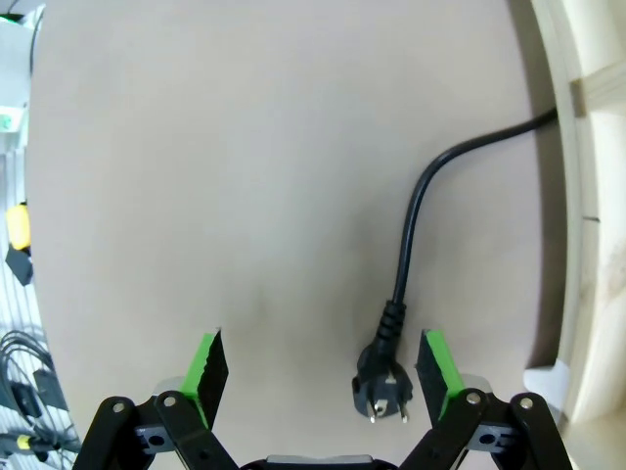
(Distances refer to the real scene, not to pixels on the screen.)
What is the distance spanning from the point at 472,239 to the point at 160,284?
0.209 meters

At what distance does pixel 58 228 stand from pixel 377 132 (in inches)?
9.97

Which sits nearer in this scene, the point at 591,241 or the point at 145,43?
the point at 591,241

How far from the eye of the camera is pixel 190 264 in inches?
8.93

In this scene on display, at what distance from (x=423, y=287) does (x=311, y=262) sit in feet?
0.234

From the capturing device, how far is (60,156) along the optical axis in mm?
228

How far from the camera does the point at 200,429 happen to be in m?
0.080

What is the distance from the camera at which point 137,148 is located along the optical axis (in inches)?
8.71

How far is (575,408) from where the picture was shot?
144mm

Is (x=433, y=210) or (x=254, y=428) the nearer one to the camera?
(x=433, y=210)

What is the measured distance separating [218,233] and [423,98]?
0.154 metres

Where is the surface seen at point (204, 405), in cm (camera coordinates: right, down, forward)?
(-3.5, 5.2, 10.2)

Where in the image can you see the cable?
(410, 224)

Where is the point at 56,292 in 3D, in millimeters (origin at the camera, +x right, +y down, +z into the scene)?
(-218, 42, 243)

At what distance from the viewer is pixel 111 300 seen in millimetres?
237

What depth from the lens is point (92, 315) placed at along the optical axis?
0.241m

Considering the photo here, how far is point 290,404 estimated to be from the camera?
0.232 m

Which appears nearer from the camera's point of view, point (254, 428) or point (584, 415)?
point (584, 415)
